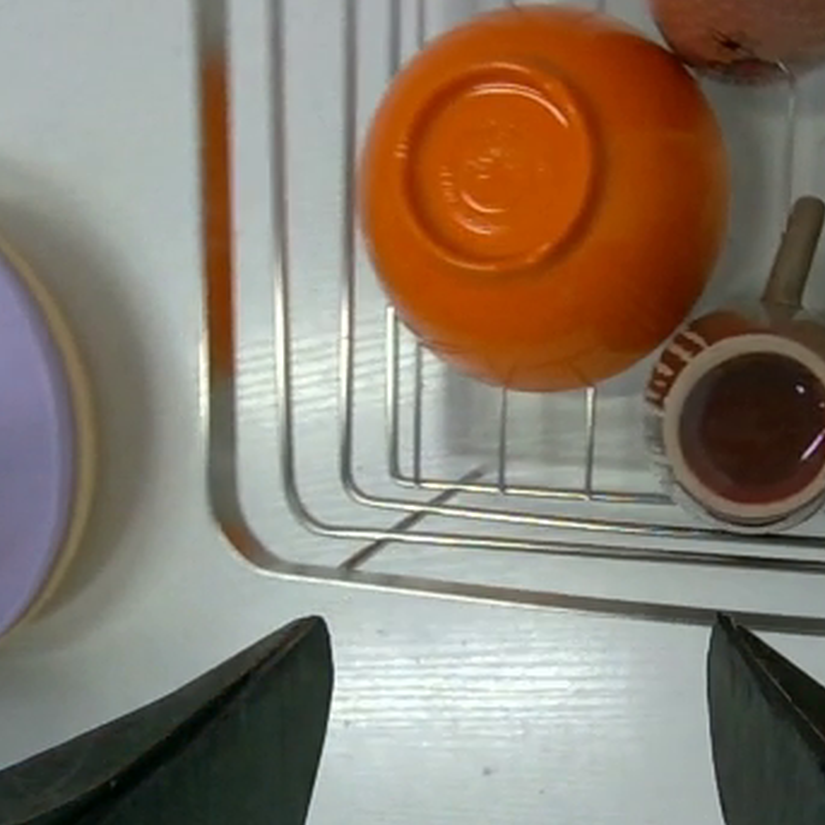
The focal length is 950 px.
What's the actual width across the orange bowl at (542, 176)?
0.106m

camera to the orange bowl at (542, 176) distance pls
0.245m

